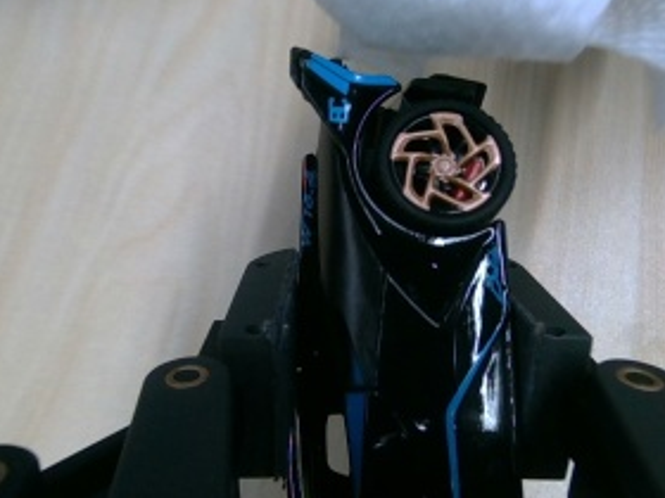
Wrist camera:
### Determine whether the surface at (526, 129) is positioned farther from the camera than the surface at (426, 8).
yep

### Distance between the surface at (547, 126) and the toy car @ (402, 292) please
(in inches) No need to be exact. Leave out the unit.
4

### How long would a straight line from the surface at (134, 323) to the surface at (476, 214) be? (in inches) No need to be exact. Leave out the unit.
4

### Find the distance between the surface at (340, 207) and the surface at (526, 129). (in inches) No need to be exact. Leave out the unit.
4

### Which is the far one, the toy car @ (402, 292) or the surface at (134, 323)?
surface at (134, 323)

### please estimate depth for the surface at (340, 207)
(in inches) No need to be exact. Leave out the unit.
3

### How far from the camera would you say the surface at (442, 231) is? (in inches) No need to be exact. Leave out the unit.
3

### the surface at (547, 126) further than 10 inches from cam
nope

